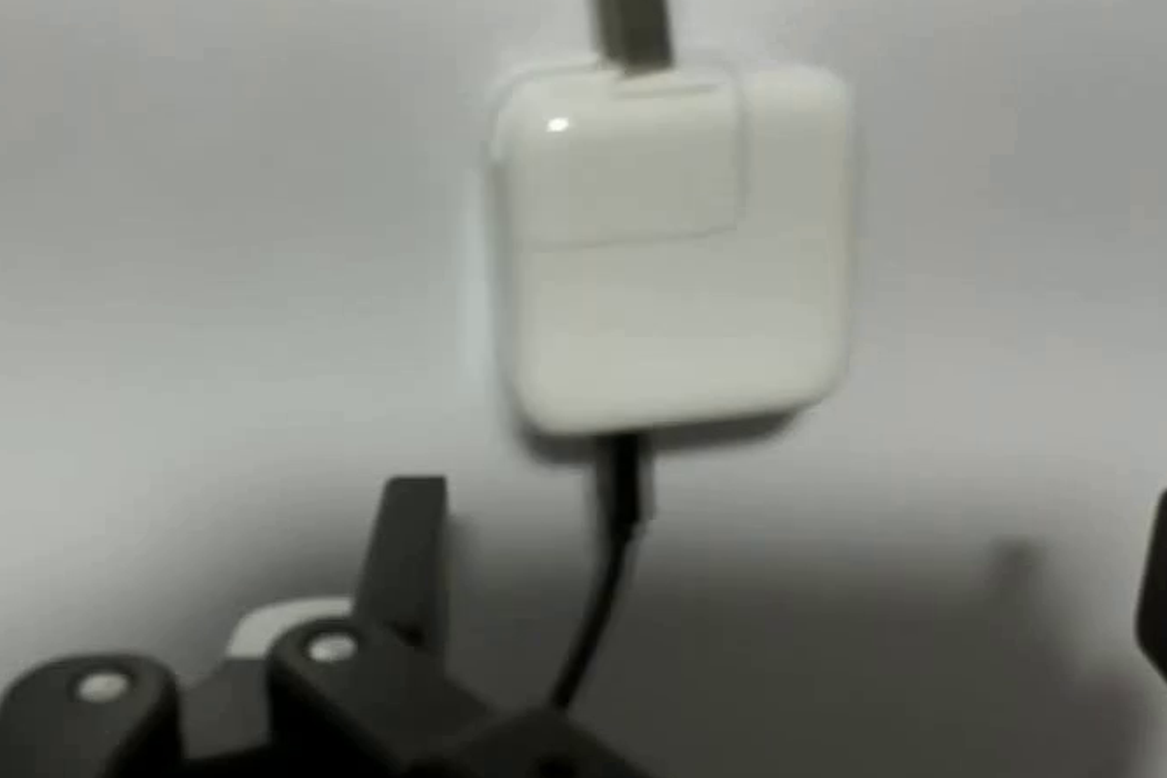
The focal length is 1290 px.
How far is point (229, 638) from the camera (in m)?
0.203
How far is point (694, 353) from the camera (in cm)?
18.0
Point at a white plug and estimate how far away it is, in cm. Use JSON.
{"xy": [674, 165], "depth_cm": 17.0}
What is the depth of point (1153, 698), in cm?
24.2
